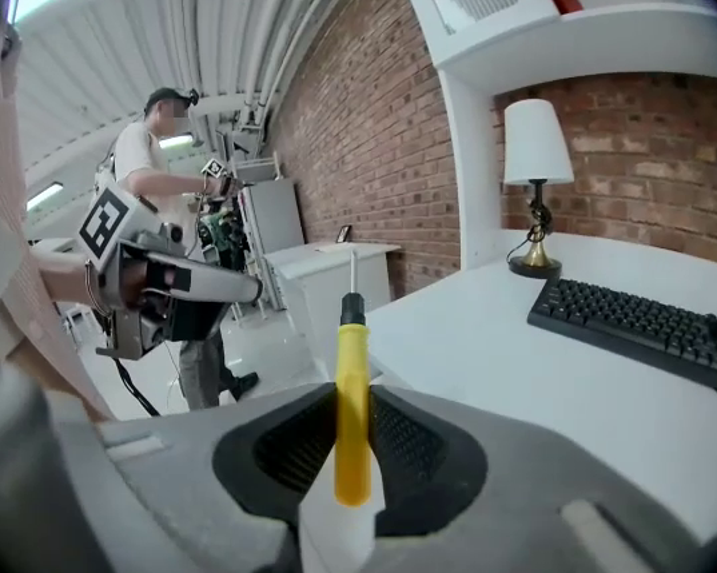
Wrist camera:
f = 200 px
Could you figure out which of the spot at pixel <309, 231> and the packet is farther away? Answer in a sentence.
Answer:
I can't answer that: there isn't a packet in the photo.
Where in the image can you see the screwdriver?
Answer:
<351, 350>
Checking: how far is the spot at pixel <467, 139> from my camera right now? Answer in a sentence.
Answer:
In this image, the depth of the spot at pixel <467, 139> is roughly 39.8cm.
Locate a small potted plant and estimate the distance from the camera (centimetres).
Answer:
The camera can't see the small potted plant from here.
